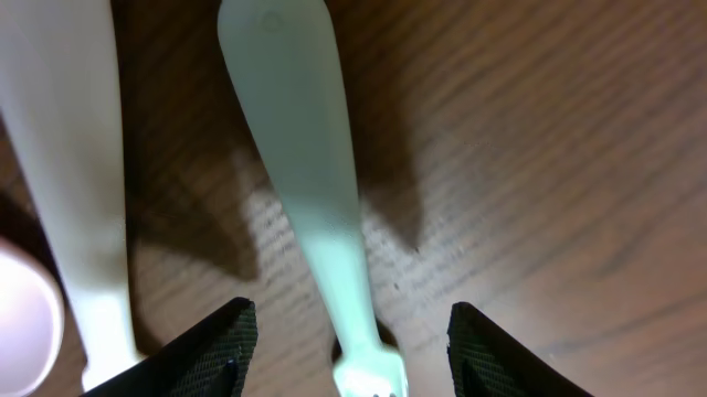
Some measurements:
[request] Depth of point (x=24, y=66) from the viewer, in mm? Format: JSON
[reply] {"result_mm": 65}
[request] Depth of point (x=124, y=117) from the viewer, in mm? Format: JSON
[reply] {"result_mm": 77}
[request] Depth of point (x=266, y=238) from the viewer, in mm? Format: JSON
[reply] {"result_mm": 98}
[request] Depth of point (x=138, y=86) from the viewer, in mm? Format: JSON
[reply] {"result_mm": 75}
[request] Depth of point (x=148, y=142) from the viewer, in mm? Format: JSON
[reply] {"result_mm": 81}
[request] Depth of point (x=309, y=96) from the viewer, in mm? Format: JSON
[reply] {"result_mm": 73}
